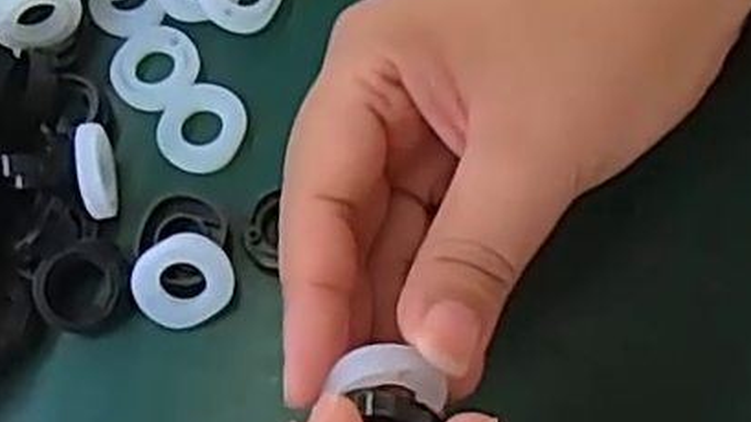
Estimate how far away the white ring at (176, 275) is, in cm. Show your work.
Opposite edges: (129, 281), (235, 281)
True span ~ 2.9 cm
Span in pixels = 235 - 129 = 106 px
Focal length ~ 1020 px
Distance from the camera = focal length * true span / span in pixels = 1020 * 2.9 / 106 = 27.9 cm
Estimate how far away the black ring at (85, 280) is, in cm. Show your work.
Opposite edges: (31, 286), (127, 286)
True span ~ 2.7 cm
Span in pixels = 127 - 31 = 96 px
Distance from the camera = focal length * true span / span in pixels = 1020 * 2.7 / 96 = 28.7 cm
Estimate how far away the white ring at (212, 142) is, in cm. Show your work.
Opposite edges: (156, 127), (247, 127)
True span ~ 2.7 cm
Span in pixels = 247 - 156 = 91 px
Distance from the camera = focal length * true span / span in pixels = 1020 * 2.7 / 91 = 30.3 cm
